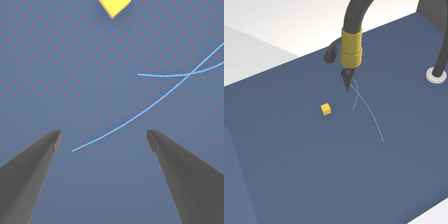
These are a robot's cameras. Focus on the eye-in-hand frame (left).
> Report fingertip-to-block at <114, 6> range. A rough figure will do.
22cm
